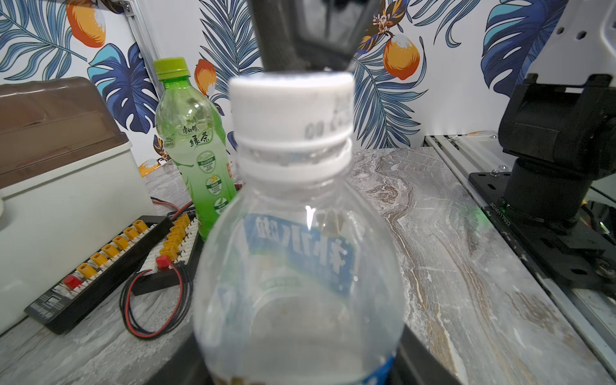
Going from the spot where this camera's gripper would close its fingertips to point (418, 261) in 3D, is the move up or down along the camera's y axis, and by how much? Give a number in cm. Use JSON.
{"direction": "down", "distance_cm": 3.5}

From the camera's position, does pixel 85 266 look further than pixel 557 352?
Yes

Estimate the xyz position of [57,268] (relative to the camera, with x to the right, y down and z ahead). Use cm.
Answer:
(-29.0, 9.7, 25.4)

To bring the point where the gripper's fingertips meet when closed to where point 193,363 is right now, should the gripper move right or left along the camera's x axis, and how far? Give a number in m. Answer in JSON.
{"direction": "left", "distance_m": 0.034}

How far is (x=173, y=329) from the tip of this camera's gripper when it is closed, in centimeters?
19.0

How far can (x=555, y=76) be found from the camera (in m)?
0.214

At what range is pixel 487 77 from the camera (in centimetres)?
47.7

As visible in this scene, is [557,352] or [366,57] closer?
[557,352]

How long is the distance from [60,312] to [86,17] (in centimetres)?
59.5

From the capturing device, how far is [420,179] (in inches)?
15.50

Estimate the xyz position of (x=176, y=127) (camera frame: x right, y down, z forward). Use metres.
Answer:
(-0.129, -0.051, 0.218)

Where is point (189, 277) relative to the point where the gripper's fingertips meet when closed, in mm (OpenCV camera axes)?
(-133, 53, 155)

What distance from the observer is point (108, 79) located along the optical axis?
52.8cm

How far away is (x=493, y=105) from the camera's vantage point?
0.499 meters

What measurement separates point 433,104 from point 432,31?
0.475ft

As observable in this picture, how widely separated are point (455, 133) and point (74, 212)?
0.733 m

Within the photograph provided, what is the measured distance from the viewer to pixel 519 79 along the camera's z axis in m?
0.466

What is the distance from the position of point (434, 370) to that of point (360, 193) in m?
0.317

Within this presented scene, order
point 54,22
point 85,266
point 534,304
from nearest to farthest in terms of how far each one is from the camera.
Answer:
point 534,304
point 85,266
point 54,22

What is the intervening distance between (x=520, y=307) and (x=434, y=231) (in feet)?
0.336

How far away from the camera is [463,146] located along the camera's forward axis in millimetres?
480

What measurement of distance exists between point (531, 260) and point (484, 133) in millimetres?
399

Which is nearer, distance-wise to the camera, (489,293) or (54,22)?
(489,293)

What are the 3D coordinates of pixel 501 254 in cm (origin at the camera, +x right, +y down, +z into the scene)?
(22.3, 7.7, 24.2)

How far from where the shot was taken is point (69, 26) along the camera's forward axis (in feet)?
1.496

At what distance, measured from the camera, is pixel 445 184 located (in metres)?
0.369

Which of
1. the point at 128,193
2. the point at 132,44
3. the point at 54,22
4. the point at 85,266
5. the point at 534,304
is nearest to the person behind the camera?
the point at 534,304
